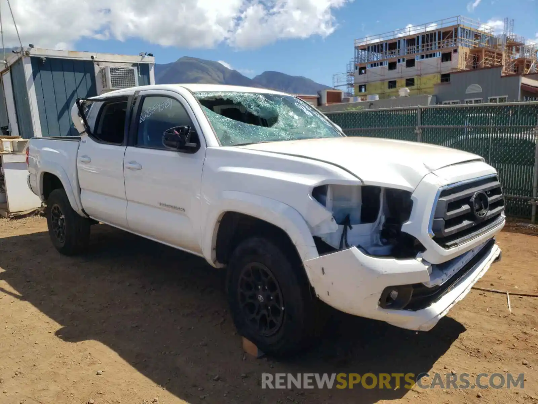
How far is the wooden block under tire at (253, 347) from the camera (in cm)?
333.8
